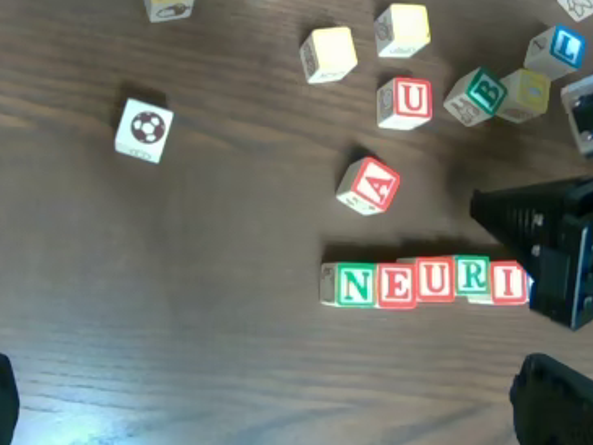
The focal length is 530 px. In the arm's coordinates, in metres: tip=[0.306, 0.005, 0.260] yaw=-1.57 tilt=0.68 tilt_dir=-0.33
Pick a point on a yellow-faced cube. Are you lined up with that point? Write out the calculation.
Yellow-faced cube: at (327, 51)
Going straight down, the gripper lands at: (154, 319)
Error right in the image ≈ 0.111 m
Error up in the image ≈ 0.188 m
Image right, in the arm's axes = (cos(yaw), sin(yaw)) = (cos(-1.57), sin(-1.57)) = (0.001, -1.000)
Image up, in the arm's axes = (-sin(yaw), cos(yaw)) = (1.000, 0.001)
Move = error right · image right + error up · image up = 0.111 · (0.001, -1.000) + 0.188 · (1.000, 0.001) = (0.188, -0.111) m
New position = tip + move = (0.306, 0.005) + (0.188, -0.111) = (0.494, -0.106) m
Distance to move = √(0.188² + (-0.111)²) = 0.218 m
Lined up (within 0.02 m)? 0.218 ≥ 0.02, so no
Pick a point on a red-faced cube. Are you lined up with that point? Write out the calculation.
Red-faced cube: at (406, 93)
Going straight down, the gripper lands at: (154, 319)
Error right in the image ≈ 0.173 m
Error up in the image ≈ 0.164 m
Image right, in the arm's axes = (cos(yaw), sin(yaw)) = (cos(-1.57), sin(-1.57)) = (0.001, -1.000)
Image up, in the arm's axes = (-sin(yaw), cos(yaw)) = (1.000, 0.001)
Move = error right · image right + error up · image up = 0.173 · (0.001, -1.000) + 0.164 · (1.000, 0.001) = (0.164, -0.173) m
New position = tip + move = (0.306, 0.005) + (0.164, -0.173) = (0.470, -0.168) m
Distance to move = √(0.164² + (-0.173)²) = 0.238 m
Lined up (within 0.02 m)? 0.238 ≥ 0.02, so no
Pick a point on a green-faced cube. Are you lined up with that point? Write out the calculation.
Green-faced cube: at (348, 278)
Going straight down, the gripper lands at: (154, 319)
Error right in the image ≈ 0.126 m
Error up in the image ≈ 0.028 m
Image right, in the arm's axes = (cos(yaw), sin(yaw)) = (cos(-1.57), sin(-1.57)) = (0.001, -1.000)
Image up, in the arm's axes = (-sin(yaw), cos(yaw)) = (1.000, 0.001)
Move = error right · image right + error up · image up = 0.126 · (0.001, -1.000) + 0.028 · (1.000, 0.001) = (0.028, -0.126) m
New position = tip + move = (0.306, 0.005) + (0.028, -0.126) = (0.334, -0.121) m
Distance to move = √(0.028² + (-0.126)²) = 0.129 m
Lined up (within 0.02 m)? 0.129 ≥ 0.02, so no
